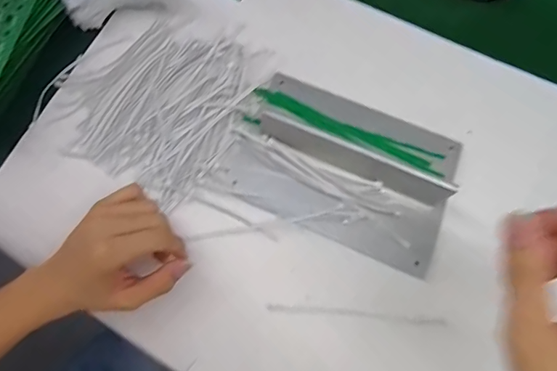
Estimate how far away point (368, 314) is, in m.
0.400
